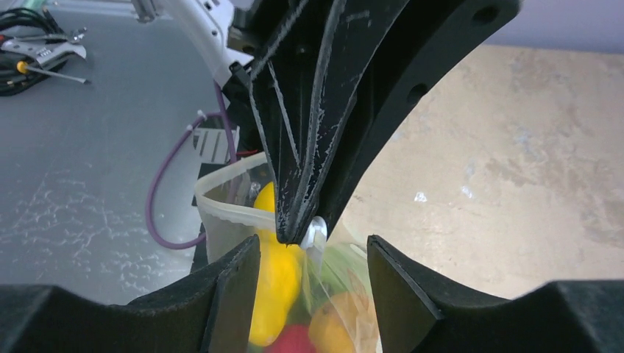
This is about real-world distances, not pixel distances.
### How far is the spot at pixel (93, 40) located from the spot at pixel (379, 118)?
About 647 mm.

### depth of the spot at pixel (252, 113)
About 355 mm.

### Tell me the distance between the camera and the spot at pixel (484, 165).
About 478 mm.

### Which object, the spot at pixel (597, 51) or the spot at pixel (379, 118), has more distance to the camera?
The spot at pixel (597, 51).

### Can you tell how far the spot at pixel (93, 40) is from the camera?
About 559 mm.

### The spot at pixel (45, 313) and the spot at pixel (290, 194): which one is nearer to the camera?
The spot at pixel (45, 313).

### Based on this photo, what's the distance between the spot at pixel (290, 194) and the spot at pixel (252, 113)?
About 240 mm.

